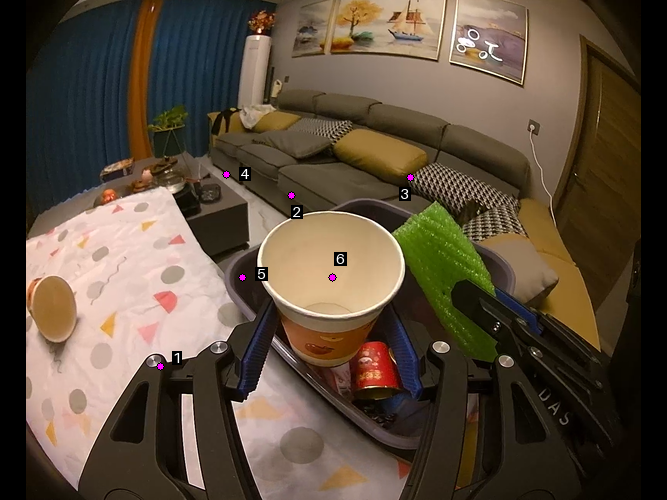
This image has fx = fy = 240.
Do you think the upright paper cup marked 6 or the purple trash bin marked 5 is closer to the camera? The upright paper cup.
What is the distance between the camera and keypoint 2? 136.2 cm.
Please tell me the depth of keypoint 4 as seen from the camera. 211.9 cm.
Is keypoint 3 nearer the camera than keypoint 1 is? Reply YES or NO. NO.
